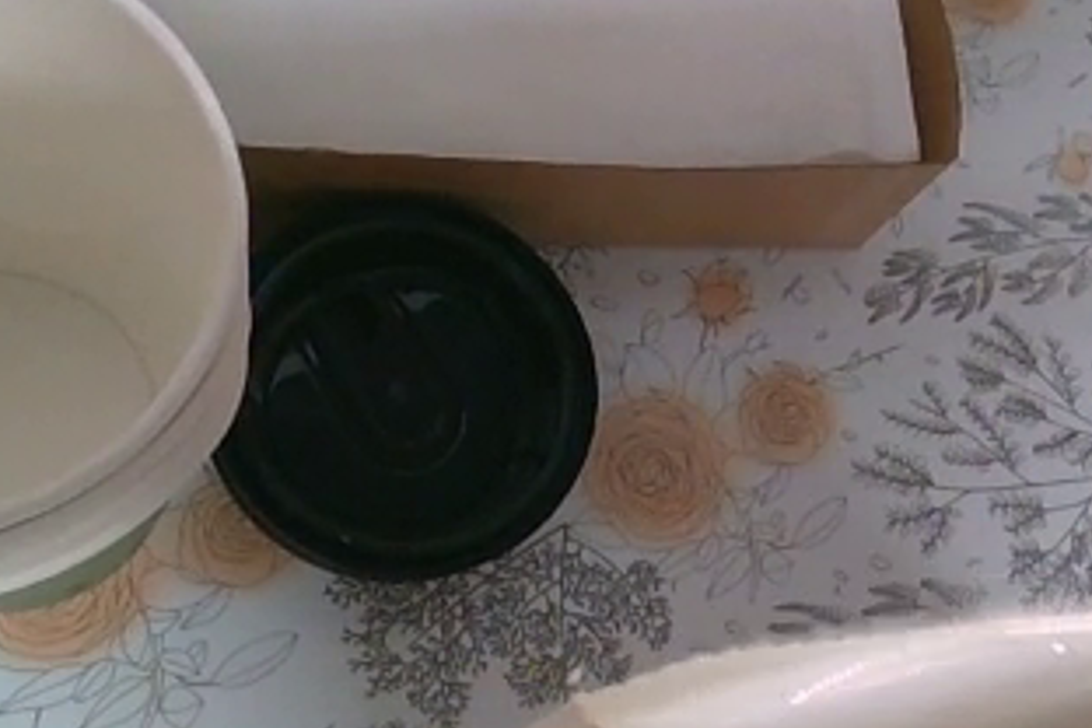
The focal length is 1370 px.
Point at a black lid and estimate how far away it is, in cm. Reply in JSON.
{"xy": [411, 432], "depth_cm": 32.1}
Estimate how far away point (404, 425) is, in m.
0.32
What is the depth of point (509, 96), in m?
0.33
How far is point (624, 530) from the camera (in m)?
0.36
